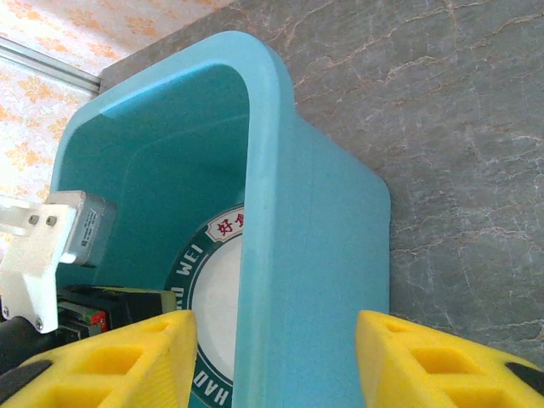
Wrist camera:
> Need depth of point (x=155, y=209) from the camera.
Approximately 30.7 centimeters
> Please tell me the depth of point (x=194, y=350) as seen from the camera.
Approximately 9.1 centimeters
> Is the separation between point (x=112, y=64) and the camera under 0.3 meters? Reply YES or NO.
NO
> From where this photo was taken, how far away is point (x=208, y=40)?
Approximately 15.6 centimeters
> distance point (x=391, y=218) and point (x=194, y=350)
Approximately 21.6 centimeters
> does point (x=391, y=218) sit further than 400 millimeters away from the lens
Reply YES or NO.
NO
